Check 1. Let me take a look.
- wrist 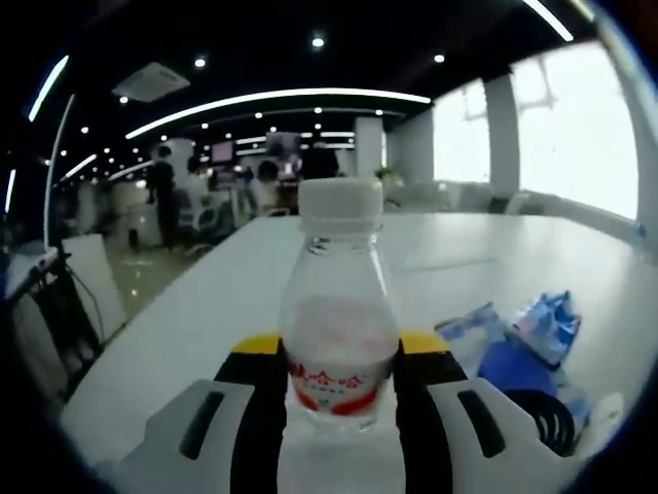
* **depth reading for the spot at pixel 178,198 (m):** 2.24
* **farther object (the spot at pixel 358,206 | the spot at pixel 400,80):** spot at pixel 400,80
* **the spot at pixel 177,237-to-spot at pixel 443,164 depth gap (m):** 1.28
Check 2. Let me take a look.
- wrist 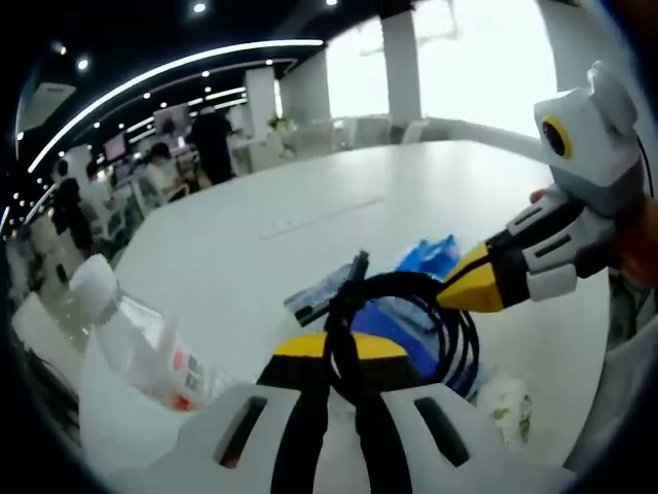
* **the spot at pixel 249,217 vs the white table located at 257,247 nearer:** white table located at 257,247
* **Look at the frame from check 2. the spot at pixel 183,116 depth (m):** 2.13
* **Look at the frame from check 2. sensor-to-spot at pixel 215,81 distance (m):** 3.73
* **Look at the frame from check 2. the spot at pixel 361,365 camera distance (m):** 0.07
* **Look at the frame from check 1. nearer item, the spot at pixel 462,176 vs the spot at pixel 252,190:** spot at pixel 252,190
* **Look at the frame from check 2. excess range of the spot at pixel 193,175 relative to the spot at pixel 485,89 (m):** 0.68
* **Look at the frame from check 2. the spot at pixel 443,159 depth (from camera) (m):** 0.89
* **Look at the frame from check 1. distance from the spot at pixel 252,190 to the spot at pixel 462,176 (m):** 3.41
